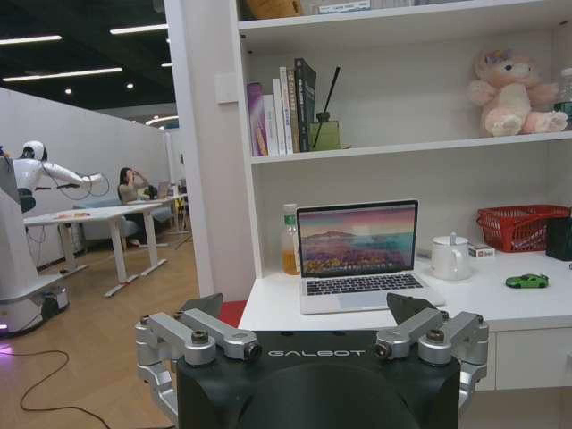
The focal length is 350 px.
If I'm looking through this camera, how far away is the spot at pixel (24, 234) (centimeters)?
252.7 cm

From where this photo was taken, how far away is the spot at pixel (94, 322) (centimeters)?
260.1 cm

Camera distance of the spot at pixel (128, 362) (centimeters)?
202.6 cm

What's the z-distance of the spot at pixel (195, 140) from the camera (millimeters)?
1174 mm

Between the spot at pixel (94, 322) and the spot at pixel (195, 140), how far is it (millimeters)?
2086 mm

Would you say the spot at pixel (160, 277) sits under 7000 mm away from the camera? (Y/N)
Y

